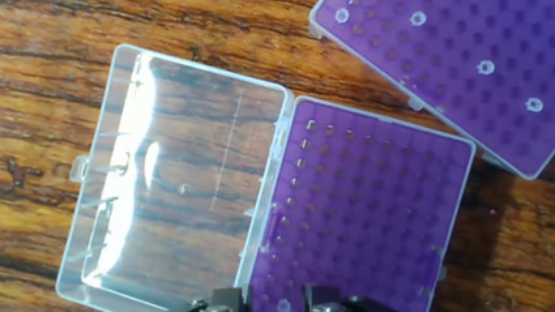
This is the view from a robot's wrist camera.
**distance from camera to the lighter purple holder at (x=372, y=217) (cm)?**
25.9

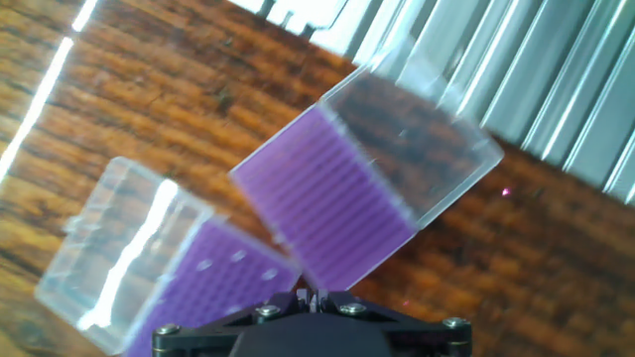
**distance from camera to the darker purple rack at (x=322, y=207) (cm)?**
32.8

